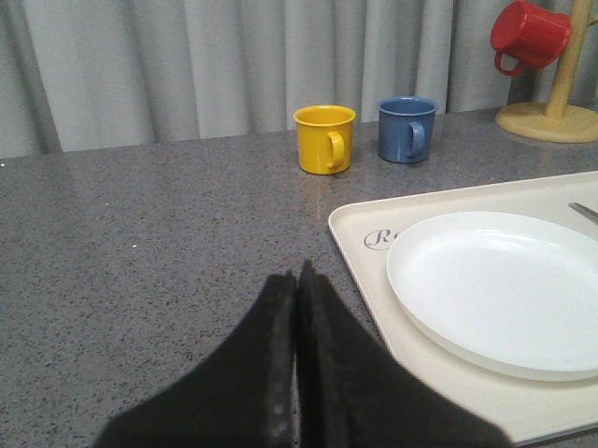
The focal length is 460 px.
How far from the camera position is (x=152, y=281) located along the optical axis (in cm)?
39.8

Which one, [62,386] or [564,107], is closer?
[62,386]

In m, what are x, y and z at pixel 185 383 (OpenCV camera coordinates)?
(-0.017, 0.027, 0.069)

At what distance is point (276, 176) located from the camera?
0.582 metres

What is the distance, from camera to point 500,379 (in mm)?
293

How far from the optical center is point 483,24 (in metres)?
0.732

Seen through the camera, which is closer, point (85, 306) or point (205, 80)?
point (85, 306)

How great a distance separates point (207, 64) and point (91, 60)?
157mm

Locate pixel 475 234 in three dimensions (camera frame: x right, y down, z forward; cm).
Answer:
(16.4, 2.9, 43.0)

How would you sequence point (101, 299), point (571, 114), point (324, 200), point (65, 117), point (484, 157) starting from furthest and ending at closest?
point (571, 114)
point (65, 117)
point (484, 157)
point (324, 200)
point (101, 299)

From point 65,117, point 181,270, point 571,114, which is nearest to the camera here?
point 181,270

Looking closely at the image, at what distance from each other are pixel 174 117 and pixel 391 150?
33.8cm

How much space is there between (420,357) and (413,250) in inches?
4.66

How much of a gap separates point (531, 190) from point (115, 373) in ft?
1.474

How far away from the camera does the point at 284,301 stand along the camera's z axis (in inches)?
4.08

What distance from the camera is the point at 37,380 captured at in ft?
1.013

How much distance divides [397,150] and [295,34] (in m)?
0.239

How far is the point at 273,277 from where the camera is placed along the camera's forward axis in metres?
0.118

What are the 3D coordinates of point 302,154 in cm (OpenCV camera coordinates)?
(0.3, -6.3, 58.6)

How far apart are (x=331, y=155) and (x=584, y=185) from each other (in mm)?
287

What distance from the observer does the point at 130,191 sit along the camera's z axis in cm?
55.7

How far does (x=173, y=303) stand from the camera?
1.217 feet
